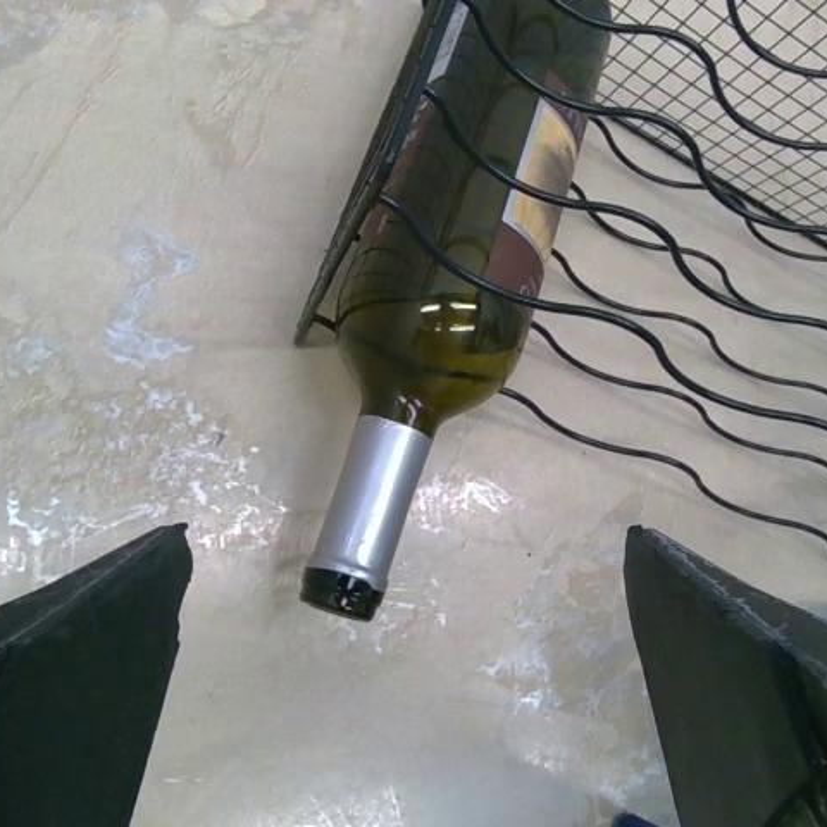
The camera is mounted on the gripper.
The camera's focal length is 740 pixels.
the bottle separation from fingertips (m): 0.122
